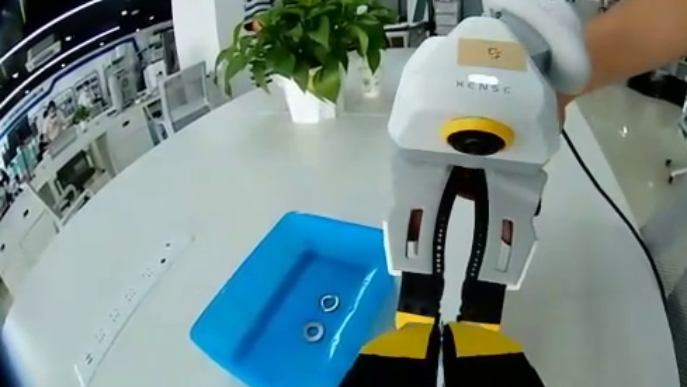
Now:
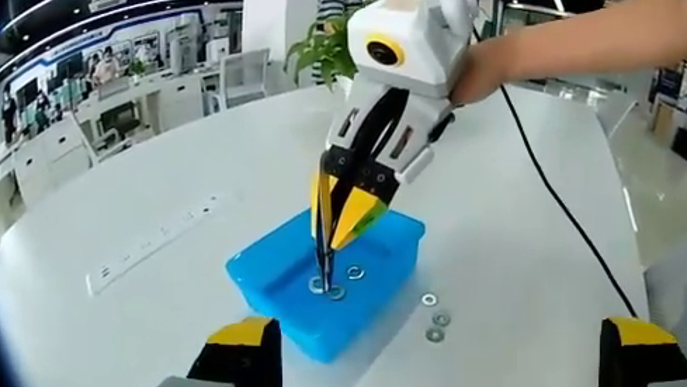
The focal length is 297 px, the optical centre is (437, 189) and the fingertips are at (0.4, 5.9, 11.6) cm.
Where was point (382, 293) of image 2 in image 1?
[361, 322]
